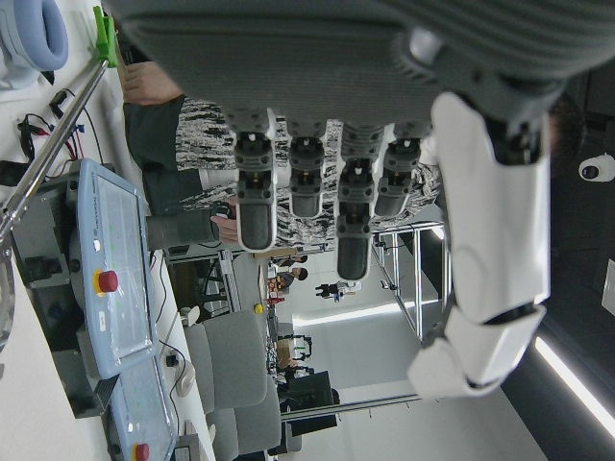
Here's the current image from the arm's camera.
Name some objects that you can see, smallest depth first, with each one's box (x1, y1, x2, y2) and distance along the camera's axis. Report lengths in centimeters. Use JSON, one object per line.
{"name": "light blue headphones", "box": [0, 0, 68, 90], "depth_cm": 49.2}
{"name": "metal rod", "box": [0, 61, 109, 243], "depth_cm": 54.2}
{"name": "green plastic clip", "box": [93, 6, 118, 68], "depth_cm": 92.0}
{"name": "white computer mouse", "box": [175, 360, 196, 398], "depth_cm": 118.9}
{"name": "gray office chair", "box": [184, 311, 267, 414], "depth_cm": 210.4}

